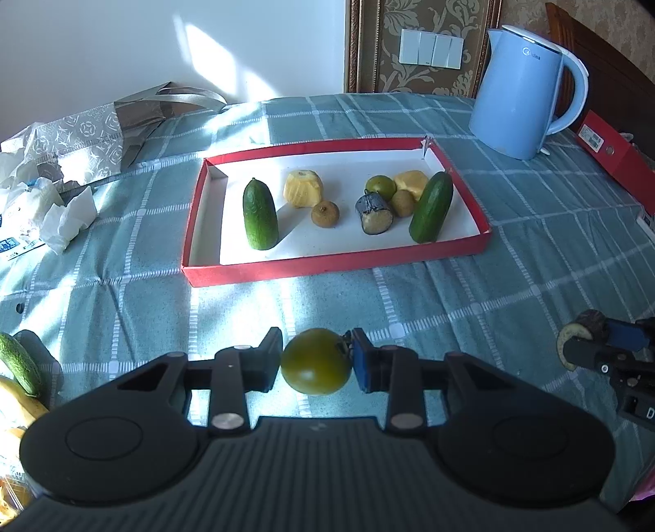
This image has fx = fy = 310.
> Checking: how far is the spot at pixel x=236, y=320 from the spot at pixel x=501, y=126?
A. 111.9 cm
B. 23.5 cm
C. 51.2 cm
C. 51.2 cm
> Looking at this photo, what's the depth of the spot at pixel x=170, y=369?
A. 35.5 cm
B. 3.9 cm
C. 17.1 cm
D. 8.2 cm
D. 8.2 cm
> Guess how far the spot at pixel x=138, y=275 is from the lens.
A. 45.6 cm
B. 29.5 cm
C. 19.0 cm
B. 29.5 cm
> Between the spot at pixel x=287, y=25 and the spot at pixel x=501, y=126, which is at greater depth?
A. the spot at pixel x=501, y=126
B. the spot at pixel x=287, y=25
B. the spot at pixel x=287, y=25
> Distance from the spot at pixel x=170, y=369 to the spot at pixel x=287, y=25?
A. 74.4 cm
B. 36.0 cm
A. 74.4 cm
> Find the real distance, not the image one, between the spot at pixel x=320, y=109 and the spot at pixel x=539, y=420.
A. 56.2 cm
B. 14.5 cm
C. 28.5 cm
D. 7.4 cm
A. 56.2 cm
